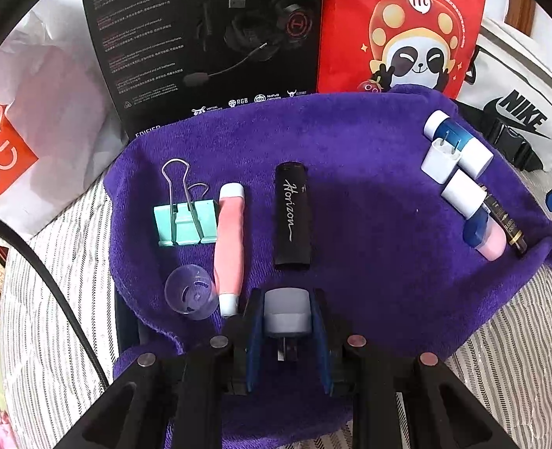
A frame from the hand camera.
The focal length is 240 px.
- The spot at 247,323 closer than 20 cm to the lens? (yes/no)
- Yes.
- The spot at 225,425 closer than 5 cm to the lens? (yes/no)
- No.
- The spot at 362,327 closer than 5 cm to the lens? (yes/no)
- No.
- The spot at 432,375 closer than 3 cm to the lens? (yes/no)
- No.
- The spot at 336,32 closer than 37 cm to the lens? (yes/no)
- Yes.
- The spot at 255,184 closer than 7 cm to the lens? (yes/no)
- No.
